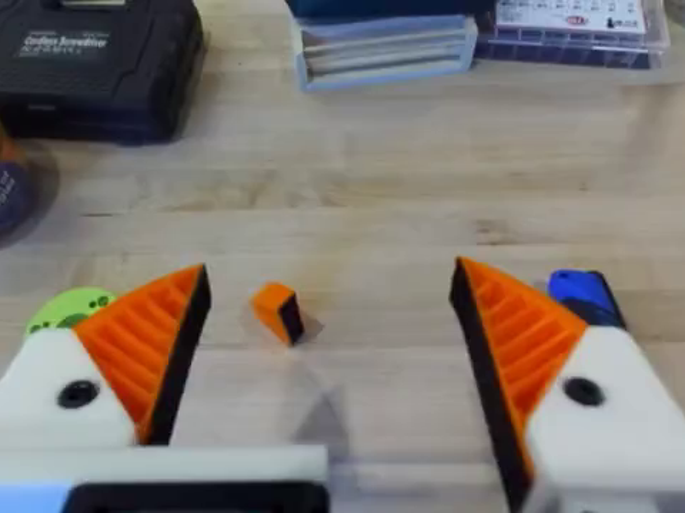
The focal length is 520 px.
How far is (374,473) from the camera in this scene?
389 millimetres

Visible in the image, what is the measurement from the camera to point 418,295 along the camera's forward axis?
44.9 cm

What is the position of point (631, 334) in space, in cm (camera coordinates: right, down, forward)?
(23.3, 6.3, 43.1)

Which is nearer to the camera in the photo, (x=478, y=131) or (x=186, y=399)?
(x=186, y=399)

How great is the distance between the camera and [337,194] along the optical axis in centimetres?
49.5

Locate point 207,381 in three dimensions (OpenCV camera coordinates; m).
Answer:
(-0.109, 0.101, 0.420)

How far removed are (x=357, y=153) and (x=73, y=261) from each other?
0.29m

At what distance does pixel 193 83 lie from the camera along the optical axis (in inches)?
22.25

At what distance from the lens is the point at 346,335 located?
0.43 m

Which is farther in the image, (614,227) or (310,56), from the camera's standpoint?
(310,56)

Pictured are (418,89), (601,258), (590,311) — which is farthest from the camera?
(418,89)

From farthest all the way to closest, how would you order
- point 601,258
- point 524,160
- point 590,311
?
point 524,160 > point 601,258 > point 590,311

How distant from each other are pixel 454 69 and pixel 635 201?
221 millimetres

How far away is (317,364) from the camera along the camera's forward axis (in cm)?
42.5

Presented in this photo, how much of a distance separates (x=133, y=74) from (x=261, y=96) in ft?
0.43

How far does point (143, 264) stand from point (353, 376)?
8.45 inches

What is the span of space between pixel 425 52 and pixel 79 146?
37.3cm

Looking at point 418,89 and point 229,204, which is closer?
point 229,204

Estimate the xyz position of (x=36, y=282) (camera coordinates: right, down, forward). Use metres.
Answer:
(-0.277, 0.024, 0.462)

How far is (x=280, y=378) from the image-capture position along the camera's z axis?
420 millimetres

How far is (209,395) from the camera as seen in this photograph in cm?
41.6

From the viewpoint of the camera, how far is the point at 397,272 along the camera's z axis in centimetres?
45.9

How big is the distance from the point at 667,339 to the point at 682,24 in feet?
1.21
